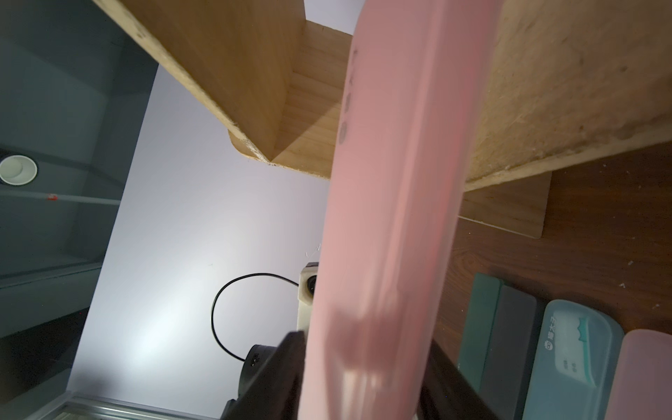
From the camera's point of view, is the light teal case at [567, 359] or pixel [126, 282] farther away?
(A) pixel [126, 282] (B) the light teal case at [567, 359]
Answer: (A)
Please determine whether pixel [189, 385] is closer to the camera than pixel [494, 130].
(A) Yes (B) No
Answer: (B)
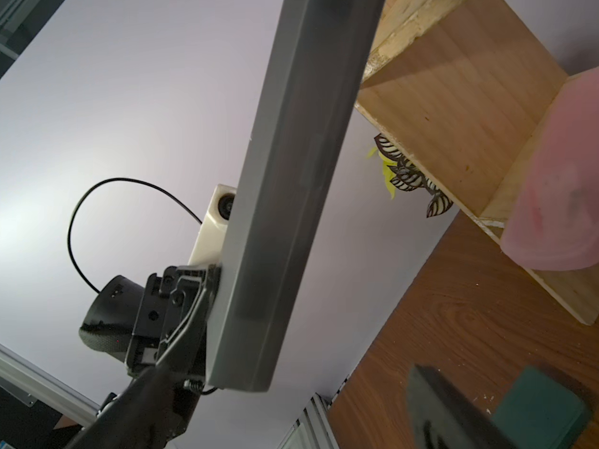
From the camera's point of view, is pixel [418, 123] or pixel [431, 229] farther away?
(A) pixel [431, 229] (B) pixel [418, 123]
Answer: (A)
Please determine whether pixel [426, 79] is closer to the camera than pixel [140, 64].
(A) Yes (B) No
Answer: (A)
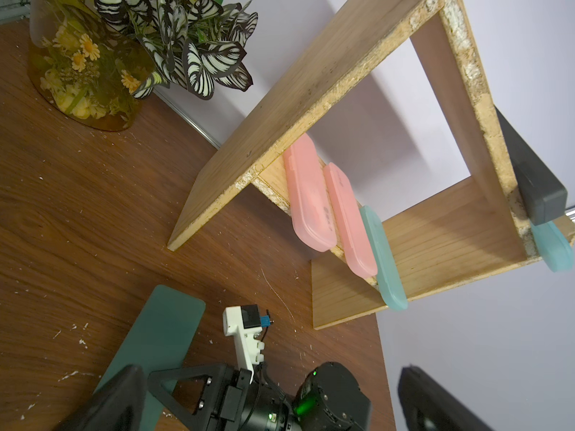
From the camera's point of view, is pixel [528, 135] or the shelf at [473, 93] farther away?
(A) pixel [528, 135] (B) the shelf at [473, 93]
Answer: (A)
Please determine whether pixel [313, 189] is closer to the camera than pixel [87, 411].
(A) No (B) Yes
Answer: (A)
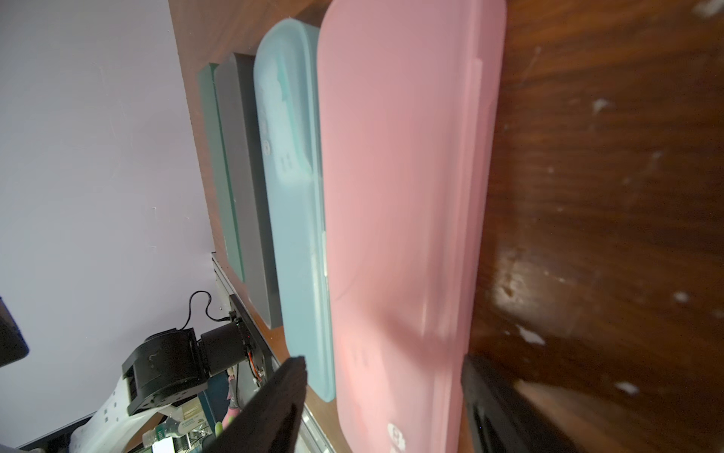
From the camera's point of view, is the pink table case at [399, 195] or pixel [378, 341] farther away?
(A) pixel [378, 341] (B) the pink table case at [399, 195]
Answer: (A)
Please determine whether pixel [519, 255] is closer to the camera than pixel [78, 371].
(A) No (B) Yes
Answer: (B)
